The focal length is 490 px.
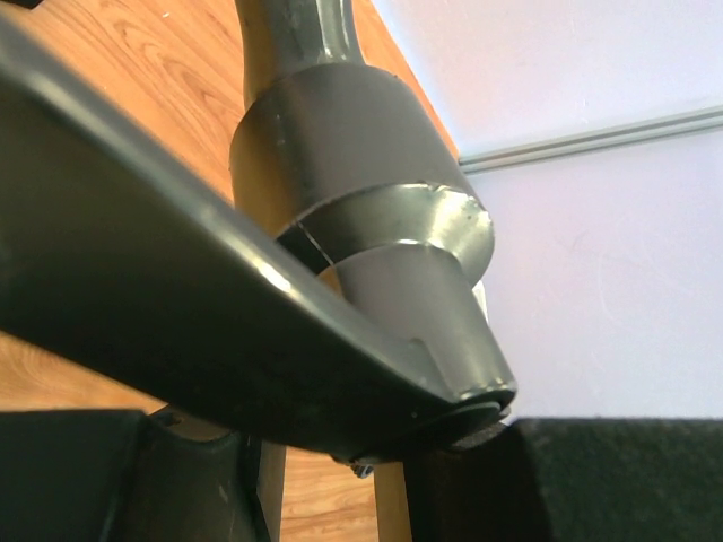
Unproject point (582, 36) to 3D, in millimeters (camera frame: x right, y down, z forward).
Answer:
(322, -343, 729)

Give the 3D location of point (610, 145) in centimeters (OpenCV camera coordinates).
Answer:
(46.2, -23.4, 93.1)

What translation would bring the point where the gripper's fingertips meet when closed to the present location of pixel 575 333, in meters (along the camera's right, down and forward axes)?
(0.377, 0.088, 0.709)

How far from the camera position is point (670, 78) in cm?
80.6

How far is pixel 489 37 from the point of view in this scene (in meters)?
0.734

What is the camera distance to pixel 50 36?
0.258m

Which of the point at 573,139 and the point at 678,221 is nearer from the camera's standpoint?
the point at 678,221

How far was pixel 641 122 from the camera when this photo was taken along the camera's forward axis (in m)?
0.904

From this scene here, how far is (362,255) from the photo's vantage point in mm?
65

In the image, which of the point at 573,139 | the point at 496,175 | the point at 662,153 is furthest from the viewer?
the point at 496,175

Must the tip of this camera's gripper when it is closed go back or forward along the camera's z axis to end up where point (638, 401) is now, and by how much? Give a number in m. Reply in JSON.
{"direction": "forward", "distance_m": 0.635}

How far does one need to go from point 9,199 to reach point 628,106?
1012 mm

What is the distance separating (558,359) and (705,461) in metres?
0.893

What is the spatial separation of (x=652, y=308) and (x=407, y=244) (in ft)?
2.917

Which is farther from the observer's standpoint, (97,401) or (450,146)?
(450,146)

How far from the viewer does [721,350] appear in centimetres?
75.9

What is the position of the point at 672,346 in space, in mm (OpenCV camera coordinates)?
(489, 119, 789)

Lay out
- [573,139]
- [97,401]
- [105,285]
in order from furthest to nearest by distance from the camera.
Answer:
[573,139], [97,401], [105,285]

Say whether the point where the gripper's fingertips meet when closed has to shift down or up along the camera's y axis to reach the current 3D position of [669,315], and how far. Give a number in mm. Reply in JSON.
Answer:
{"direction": "down", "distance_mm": 52}

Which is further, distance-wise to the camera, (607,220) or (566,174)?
(566,174)

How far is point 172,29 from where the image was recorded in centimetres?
34.0

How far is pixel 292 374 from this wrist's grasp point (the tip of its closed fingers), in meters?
0.106

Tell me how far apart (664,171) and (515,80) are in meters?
0.316

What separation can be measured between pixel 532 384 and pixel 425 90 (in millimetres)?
541

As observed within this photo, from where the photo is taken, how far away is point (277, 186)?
0.229ft

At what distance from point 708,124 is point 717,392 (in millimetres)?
453

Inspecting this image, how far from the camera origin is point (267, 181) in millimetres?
72
